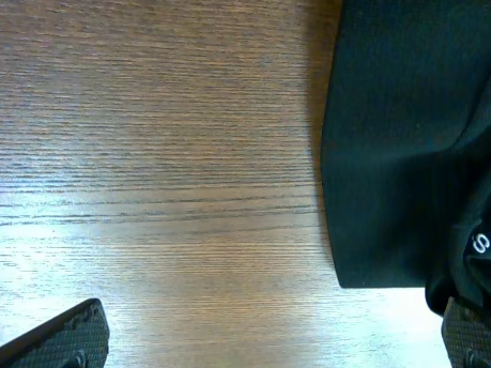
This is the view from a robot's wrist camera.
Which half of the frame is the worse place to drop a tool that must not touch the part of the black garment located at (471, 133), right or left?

right

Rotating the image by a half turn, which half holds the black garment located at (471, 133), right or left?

left

